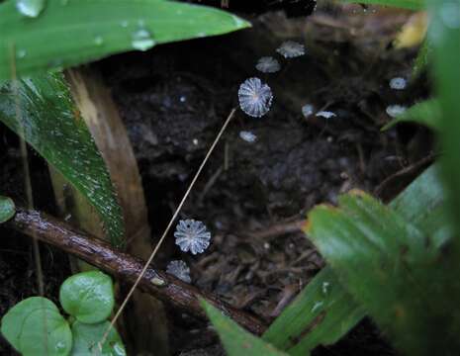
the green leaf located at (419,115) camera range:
6in
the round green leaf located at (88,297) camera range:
6in
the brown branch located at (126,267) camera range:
7in
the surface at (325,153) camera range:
9in
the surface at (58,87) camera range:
6in
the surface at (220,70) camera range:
9in
